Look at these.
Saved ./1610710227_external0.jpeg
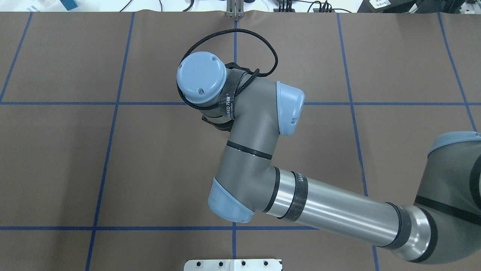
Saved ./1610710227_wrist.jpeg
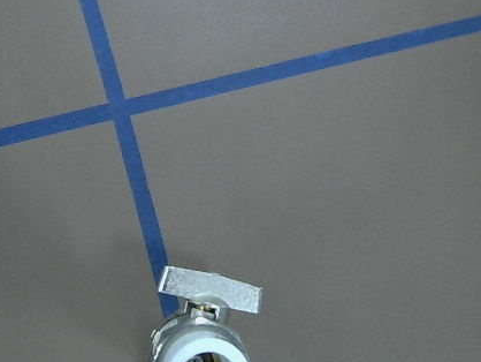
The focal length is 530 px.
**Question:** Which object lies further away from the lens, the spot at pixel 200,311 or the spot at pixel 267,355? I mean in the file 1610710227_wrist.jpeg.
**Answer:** The spot at pixel 267,355.

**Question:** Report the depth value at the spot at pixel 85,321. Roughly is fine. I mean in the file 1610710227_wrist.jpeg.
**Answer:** 28 centimetres.

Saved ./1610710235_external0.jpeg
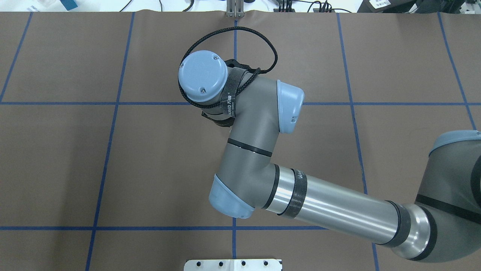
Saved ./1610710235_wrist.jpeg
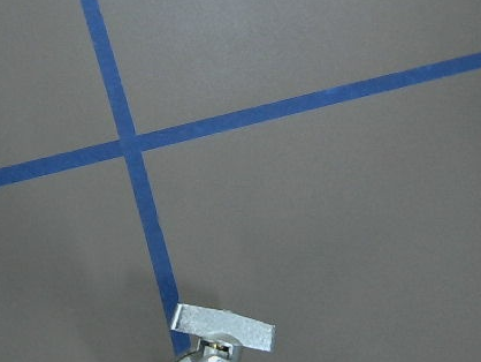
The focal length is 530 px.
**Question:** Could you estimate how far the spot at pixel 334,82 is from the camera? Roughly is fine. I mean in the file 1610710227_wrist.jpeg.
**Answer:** 33 centimetres.

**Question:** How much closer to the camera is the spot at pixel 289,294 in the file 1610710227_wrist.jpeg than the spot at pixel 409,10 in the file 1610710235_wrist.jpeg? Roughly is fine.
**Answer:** 5 centimetres.

